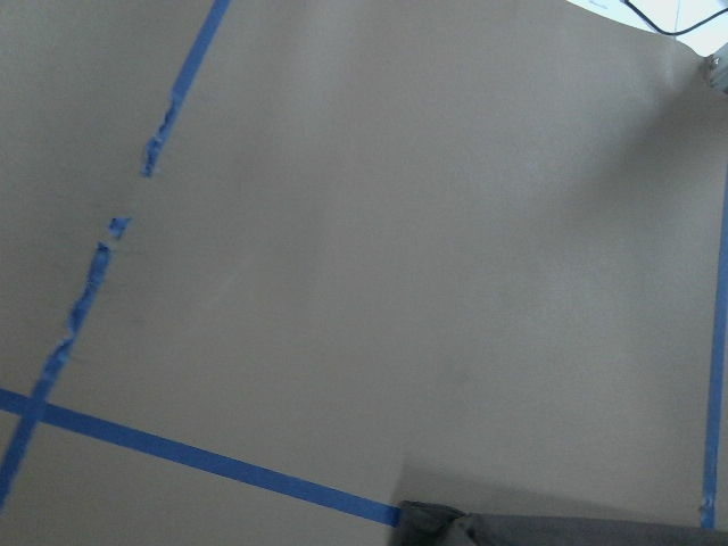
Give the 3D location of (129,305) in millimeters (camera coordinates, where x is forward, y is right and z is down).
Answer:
(364, -162, 20)

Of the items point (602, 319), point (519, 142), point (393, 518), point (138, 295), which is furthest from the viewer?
point (519, 142)

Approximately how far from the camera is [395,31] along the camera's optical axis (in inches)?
18.43

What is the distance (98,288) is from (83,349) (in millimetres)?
42

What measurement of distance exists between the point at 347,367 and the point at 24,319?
0.219 meters

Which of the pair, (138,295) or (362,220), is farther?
(362,220)

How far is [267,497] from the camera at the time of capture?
33.7cm

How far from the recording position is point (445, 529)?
0.341 m

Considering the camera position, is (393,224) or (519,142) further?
(519,142)

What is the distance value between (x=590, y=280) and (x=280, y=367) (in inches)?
9.64

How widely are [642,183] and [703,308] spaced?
0.112 meters

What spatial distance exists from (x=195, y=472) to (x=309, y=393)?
0.087m

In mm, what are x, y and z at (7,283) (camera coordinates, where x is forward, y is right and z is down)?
(360, -244, 5)

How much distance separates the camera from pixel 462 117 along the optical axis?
0.448m

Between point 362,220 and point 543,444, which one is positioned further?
point 362,220

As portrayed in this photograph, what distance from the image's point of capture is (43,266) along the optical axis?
366 mm

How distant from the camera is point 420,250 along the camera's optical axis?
15.93 inches

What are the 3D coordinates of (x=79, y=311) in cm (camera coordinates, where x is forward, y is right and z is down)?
(35.2, -19.0, 2.3)

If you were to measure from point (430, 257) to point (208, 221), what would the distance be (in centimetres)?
16.8

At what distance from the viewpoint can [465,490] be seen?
35.3 centimetres

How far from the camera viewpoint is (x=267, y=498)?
0.337m

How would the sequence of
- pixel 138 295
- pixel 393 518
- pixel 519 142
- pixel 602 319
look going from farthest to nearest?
pixel 519 142 → pixel 602 319 → pixel 138 295 → pixel 393 518

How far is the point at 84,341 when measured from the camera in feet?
1.155
